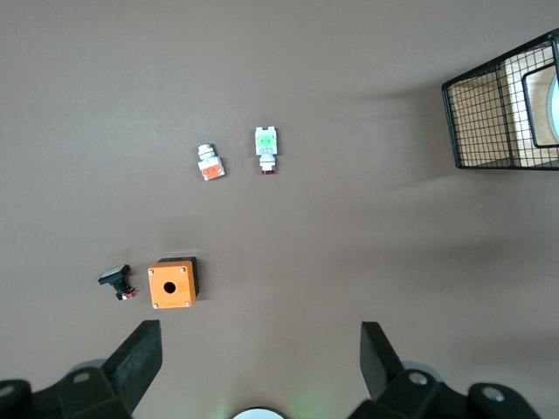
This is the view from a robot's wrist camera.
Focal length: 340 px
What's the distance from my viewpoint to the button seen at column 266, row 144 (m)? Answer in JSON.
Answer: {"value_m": 0.60}
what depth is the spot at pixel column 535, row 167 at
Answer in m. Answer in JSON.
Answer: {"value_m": 0.44}
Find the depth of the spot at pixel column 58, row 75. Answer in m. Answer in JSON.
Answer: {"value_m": 0.61}
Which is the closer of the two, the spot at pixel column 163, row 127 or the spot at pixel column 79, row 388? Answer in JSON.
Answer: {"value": "spot at pixel column 79, row 388"}
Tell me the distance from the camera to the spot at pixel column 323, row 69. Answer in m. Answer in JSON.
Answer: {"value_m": 0.61}
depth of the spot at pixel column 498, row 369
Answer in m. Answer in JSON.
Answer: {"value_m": 0.70}
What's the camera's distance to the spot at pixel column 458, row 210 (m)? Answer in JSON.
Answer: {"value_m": 0.65}
